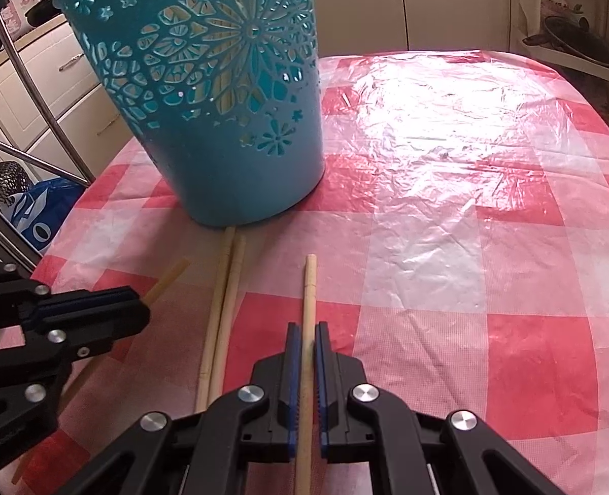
Which sits closer to the camera, point column 498, row 105 or point column 123, row 88, in this frame?

point column 123, row 88

Please estimate how far point column 215, row 50 lies from point column 123, row 88.

4.6 centimeters

How far is point column 200, row 133 from where the picture was taken?

12.7 centimeters

